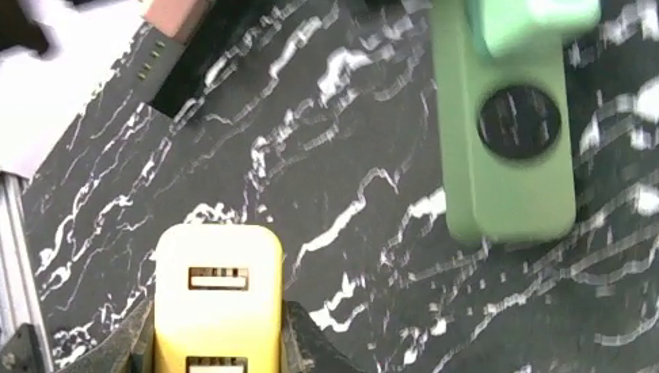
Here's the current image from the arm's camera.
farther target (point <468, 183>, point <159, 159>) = Point <159, 159>.
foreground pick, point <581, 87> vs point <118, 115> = Point <581, 87>.
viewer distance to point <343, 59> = 41 centimetres.
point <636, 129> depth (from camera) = 29 centimetres.
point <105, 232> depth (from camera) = 51 centimetres.
